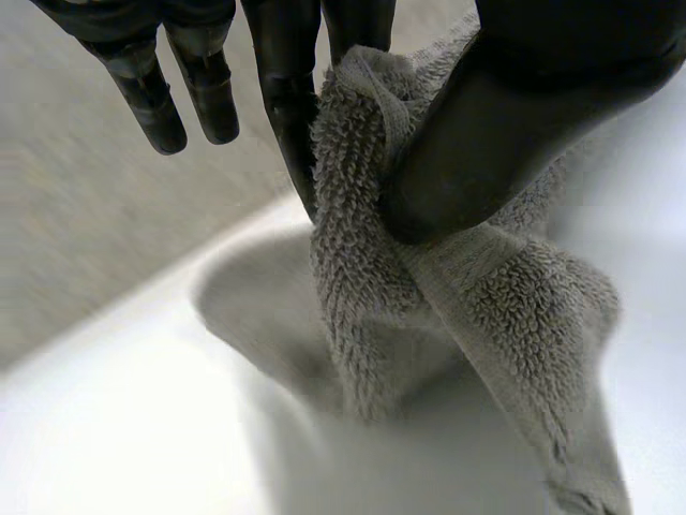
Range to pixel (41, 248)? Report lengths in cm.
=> About 57.0 cm
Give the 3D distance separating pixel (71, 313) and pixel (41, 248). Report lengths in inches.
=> About 4.0 in
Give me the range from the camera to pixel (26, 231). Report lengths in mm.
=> About 558 mm
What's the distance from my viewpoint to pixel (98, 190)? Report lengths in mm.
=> About 585 mm
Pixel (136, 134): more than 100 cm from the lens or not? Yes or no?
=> No
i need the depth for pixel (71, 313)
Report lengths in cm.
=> About 60.2 cm
